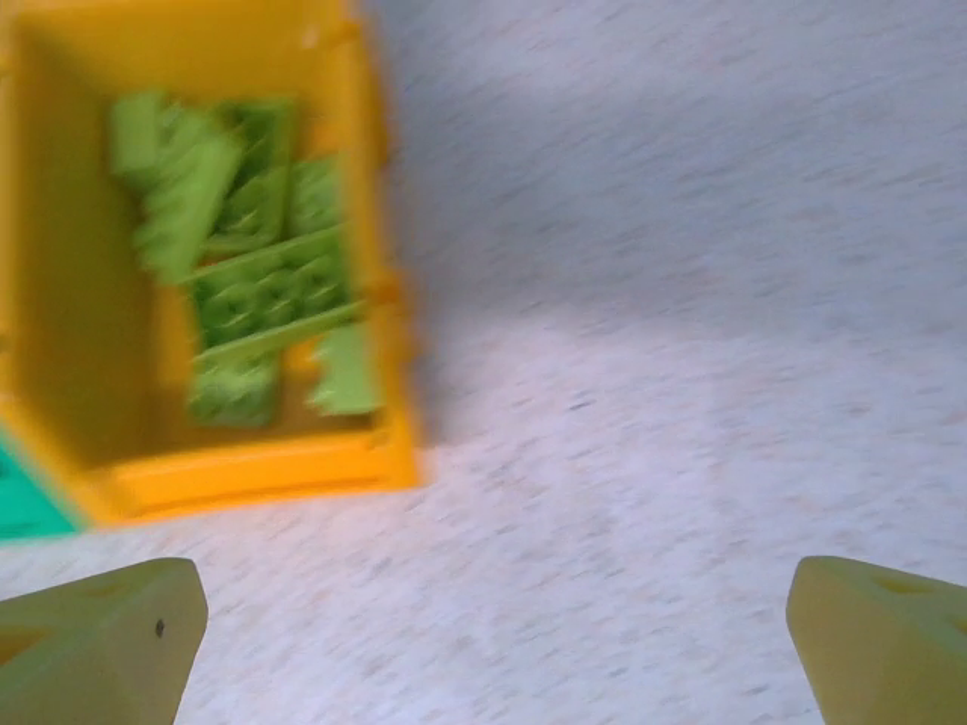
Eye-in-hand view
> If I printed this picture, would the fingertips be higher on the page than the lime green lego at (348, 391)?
No.
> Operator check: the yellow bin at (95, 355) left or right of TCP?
That's left.
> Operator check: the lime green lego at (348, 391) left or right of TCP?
That's left.
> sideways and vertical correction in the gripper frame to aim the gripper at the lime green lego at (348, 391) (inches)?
The gripper should go 2.0in to the left and 1.1in down.
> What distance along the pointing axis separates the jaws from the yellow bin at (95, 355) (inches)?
It's 4.6in.
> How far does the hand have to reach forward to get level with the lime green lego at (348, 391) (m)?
Around 0.117m to go.
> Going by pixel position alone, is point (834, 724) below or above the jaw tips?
Point (834, 724) appears below the jaw tips in the shot.
